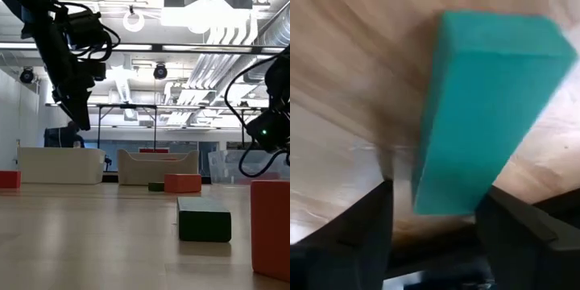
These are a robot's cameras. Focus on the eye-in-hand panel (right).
**Question:** you're the gripper. is the green block at (x=487, y=105) less than 2.6 cm from your fingertips? True or false?
**Answer:** false

